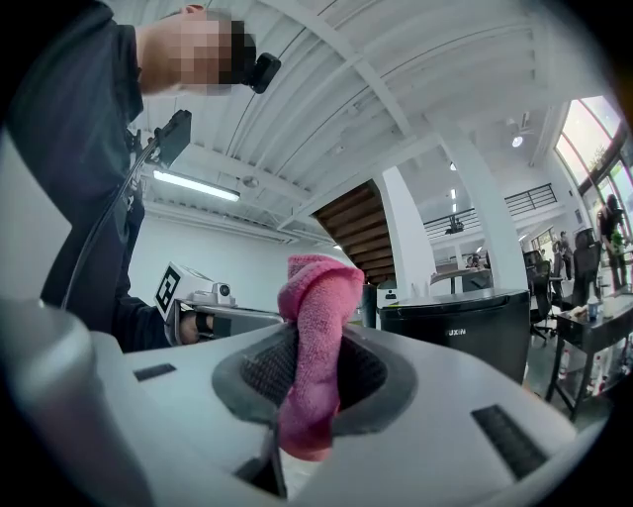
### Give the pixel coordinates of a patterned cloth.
No patterned cloth visible.

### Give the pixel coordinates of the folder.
Not visible.

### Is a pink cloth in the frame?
Yes.

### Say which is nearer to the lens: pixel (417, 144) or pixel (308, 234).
Pixel (417, 144).

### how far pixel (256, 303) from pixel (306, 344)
About 3.45 m.

